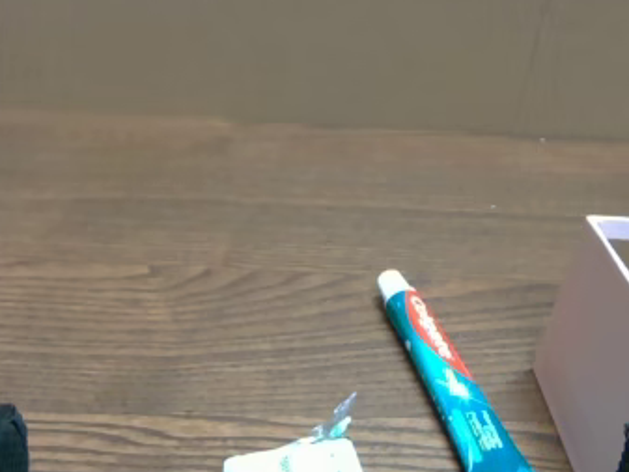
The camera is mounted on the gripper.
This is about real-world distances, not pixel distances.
measured distance the point at x=66, y=36 to the point at x=185, y=150: 156 mm
straight-line distance the point at x=585, y=334 to the point at x=264, y=377: 163 mm
Euclidean the point at x=155, y=392–the point at x=157, y=4: 372 mm
depth reading for the point at x=133, y=469: 276 mm
the point at x=66, y=36 camera depth: 555 mm
